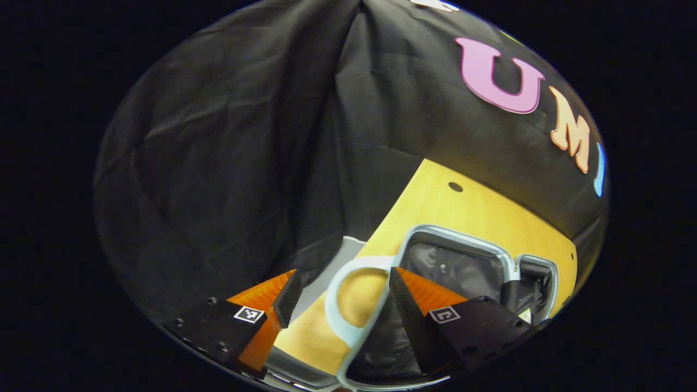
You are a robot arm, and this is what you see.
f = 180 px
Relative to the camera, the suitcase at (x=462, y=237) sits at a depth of twenty-four centimetres.
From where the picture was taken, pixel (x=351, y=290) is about twenty-two centimetres away.
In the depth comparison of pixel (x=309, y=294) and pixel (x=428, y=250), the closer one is pixel (x=428, y=250).
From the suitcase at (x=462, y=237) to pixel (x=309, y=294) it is ninety-three centimetres.
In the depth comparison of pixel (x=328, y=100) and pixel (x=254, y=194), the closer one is pixel (x=254, y=194).
